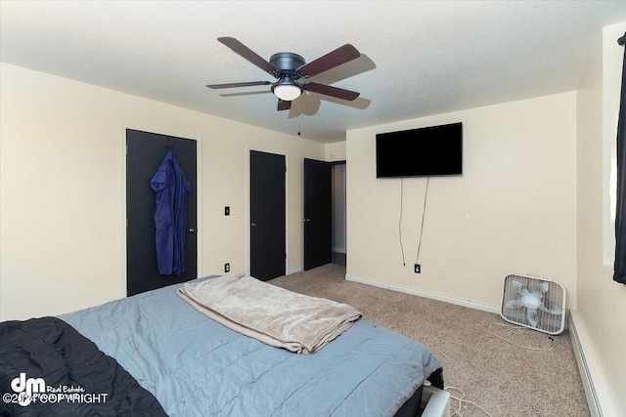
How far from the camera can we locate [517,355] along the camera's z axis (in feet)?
7.47

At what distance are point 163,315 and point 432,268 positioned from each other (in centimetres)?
313

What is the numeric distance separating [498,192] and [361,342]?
8.82 feet

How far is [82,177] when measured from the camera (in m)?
2.61

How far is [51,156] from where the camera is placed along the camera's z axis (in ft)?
7.99

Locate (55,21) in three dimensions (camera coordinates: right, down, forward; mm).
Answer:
(-1558, -1129, 1681)

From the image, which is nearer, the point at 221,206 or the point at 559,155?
the point at 559,155

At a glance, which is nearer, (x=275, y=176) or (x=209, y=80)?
(x=209, y=80)

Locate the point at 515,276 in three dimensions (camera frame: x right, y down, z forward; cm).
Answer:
(214, 72, 293)

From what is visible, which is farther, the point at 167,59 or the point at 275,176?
the point at 275,176

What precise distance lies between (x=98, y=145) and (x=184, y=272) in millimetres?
1614

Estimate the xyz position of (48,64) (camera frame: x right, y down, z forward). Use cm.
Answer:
(-211, -115, 222)

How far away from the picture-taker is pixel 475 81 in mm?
2508

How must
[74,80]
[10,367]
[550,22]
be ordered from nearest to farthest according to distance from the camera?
[10,367]
[550,22]
[74,80]

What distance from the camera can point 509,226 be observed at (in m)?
3.08

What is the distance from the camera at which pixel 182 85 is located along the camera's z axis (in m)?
2.60

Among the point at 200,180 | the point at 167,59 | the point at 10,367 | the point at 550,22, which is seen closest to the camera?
the point at 10,367

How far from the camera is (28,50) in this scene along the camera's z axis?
2.00m

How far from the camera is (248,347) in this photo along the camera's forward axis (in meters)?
1.33

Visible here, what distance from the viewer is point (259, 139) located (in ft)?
13.7

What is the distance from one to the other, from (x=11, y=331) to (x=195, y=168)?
89.9 inches

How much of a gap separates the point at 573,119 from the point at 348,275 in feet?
10.7

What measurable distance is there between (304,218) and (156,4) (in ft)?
11.9
